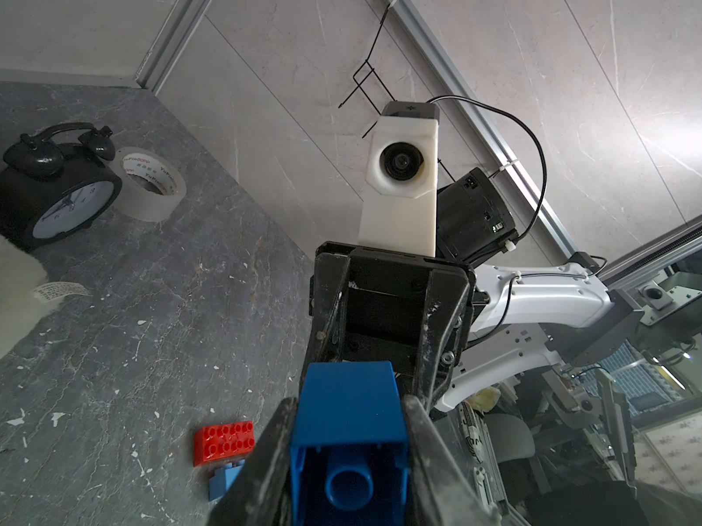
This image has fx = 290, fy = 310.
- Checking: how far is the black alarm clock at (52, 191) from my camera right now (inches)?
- 10.6 in
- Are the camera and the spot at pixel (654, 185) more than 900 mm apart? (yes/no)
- no
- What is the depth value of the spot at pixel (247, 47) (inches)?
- 23.8 in
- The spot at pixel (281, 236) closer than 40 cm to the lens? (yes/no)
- no
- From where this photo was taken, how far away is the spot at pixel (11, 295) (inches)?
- 8.6 in
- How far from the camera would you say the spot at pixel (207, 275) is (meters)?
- 0.469 m
